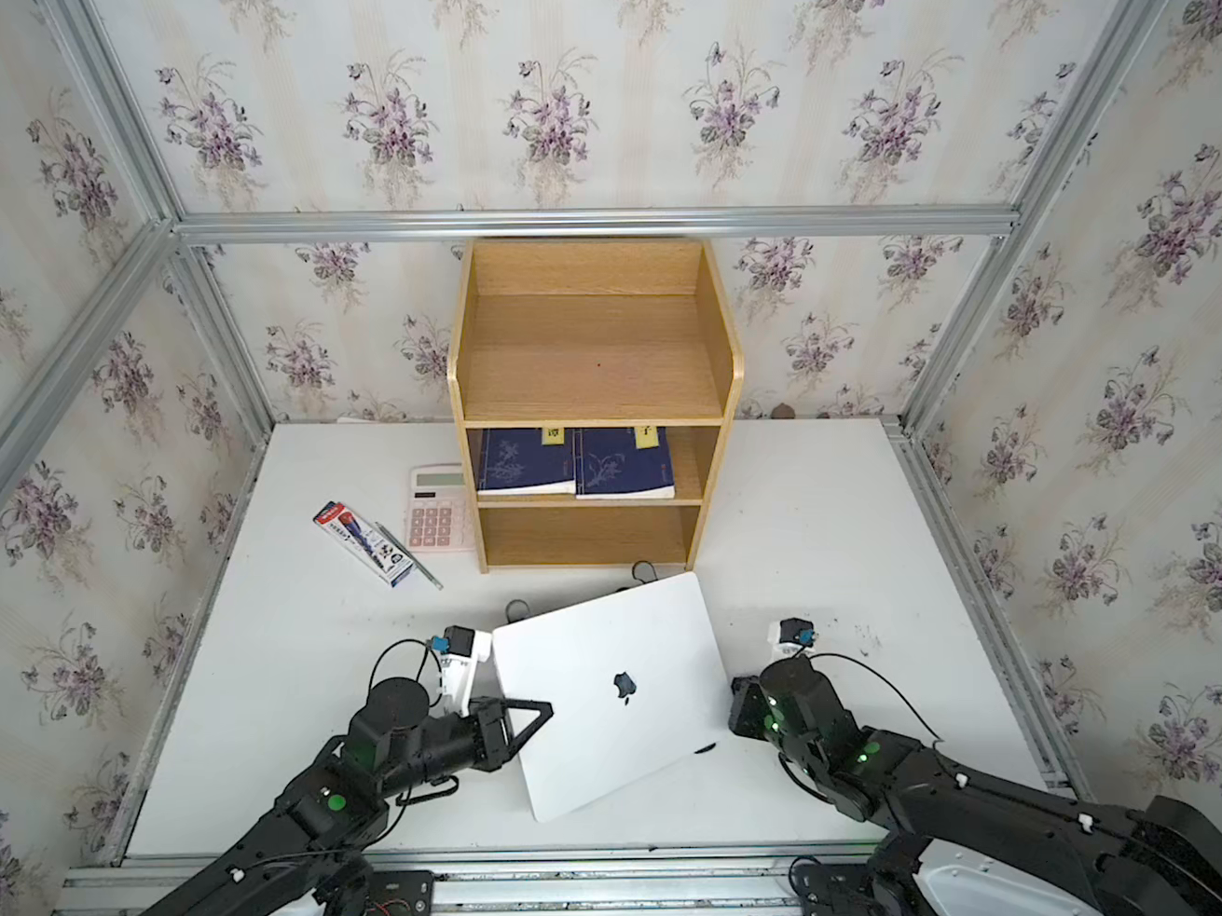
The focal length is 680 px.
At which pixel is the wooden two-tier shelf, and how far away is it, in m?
(594, 395), 0.802 m
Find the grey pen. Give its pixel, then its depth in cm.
(382, 529), 107.5 cm
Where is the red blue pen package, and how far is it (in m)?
(377, 554), 1.030 m
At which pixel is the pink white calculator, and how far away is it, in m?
(438, 509), 1.081 m
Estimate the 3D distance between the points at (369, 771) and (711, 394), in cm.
54.4
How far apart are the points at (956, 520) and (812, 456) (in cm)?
25.9
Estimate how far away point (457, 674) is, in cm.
72.1
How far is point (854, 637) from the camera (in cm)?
96.9
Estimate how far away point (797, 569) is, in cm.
103.0
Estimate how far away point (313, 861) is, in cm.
56.4
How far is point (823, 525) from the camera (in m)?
1.090
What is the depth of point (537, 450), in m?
0.948
